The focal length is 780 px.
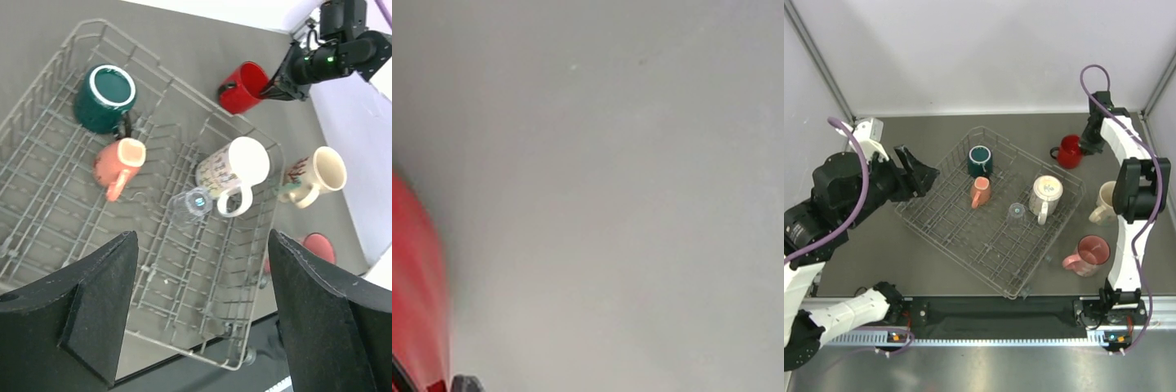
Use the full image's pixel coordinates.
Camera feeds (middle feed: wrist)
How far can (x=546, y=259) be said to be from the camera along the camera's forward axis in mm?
200

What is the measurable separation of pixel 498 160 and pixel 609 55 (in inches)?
1.40

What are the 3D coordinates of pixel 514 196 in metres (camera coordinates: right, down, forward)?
(-0.019, 0.000, 0.194)

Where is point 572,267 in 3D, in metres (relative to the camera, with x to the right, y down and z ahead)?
(-0.004, 0.018, 0.201)

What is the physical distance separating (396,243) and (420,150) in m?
0.04

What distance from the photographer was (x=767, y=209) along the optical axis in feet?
0.66

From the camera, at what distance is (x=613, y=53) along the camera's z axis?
0.609 ft

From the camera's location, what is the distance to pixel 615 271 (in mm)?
202

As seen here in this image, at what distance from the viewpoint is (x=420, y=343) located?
0.13 meters

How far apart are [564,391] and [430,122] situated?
0.268ft

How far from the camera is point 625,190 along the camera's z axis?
0.642 feet

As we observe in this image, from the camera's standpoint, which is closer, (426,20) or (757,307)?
(426,20)

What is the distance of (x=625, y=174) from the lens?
0.19 meters

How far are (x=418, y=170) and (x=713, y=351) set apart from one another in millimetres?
90

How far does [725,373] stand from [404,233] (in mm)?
98

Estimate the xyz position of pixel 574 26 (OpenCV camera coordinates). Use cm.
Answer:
(-0.4, -3.8, 18.3)

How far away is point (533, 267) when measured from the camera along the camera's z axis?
20.0cm

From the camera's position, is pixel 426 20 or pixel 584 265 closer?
pixel 426 20

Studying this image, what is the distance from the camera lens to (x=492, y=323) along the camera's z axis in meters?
0.20
